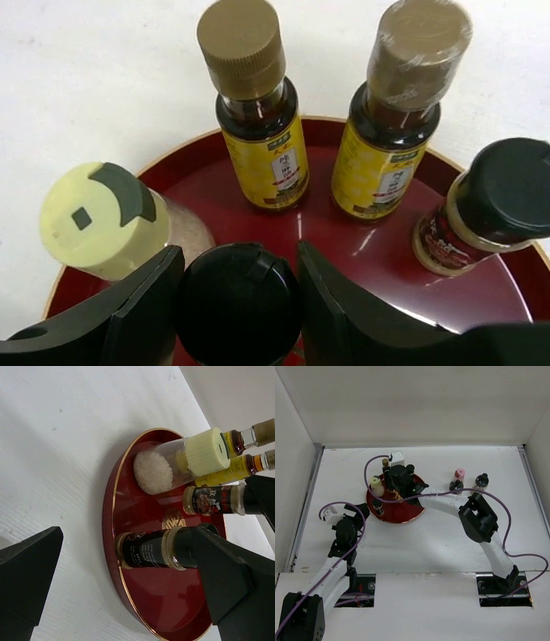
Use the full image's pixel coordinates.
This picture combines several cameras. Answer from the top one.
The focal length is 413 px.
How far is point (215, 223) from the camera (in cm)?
27.7
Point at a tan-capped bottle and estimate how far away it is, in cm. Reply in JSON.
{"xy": [253, 102], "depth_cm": 15.9}
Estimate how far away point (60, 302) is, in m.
0.255
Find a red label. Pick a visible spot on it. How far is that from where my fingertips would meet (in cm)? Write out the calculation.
Where the fingertips would meet: pixel (239, 253), depth ≈ 14.9 cm
Red label: pixel (456, 241), depth ≈ 19.4 cm
Ahead = object depth - fingertip depth = 19.4 - 14.9 = 4.5 cm
Right of the fingertips ≈ 10.2 cm
Down from the fingertips ≈ 0.0 cm
Straight-line distance = sqrt(ahead^2 + right^2 + down^2) = sqrt(4.5^2 + 10.2^2 + 0.0^2) = 11.1 cm
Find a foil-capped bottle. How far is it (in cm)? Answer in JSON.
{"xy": [404, 102], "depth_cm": 14.2}
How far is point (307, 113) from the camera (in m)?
0.298
